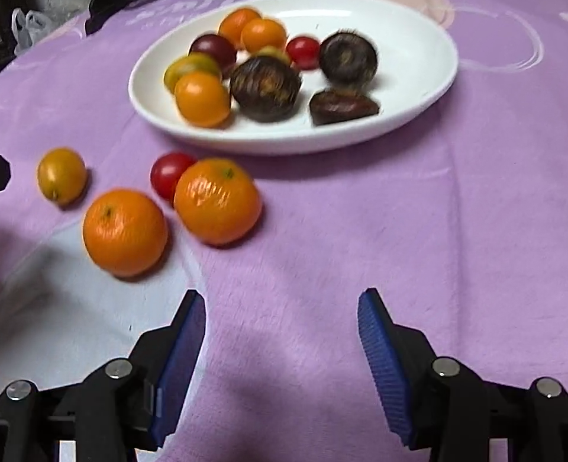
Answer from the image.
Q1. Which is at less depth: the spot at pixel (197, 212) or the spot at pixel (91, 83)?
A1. the spot at pixel (197, 212)

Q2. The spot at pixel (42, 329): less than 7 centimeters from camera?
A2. no

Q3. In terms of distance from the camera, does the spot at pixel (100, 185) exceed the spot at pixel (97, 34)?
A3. no

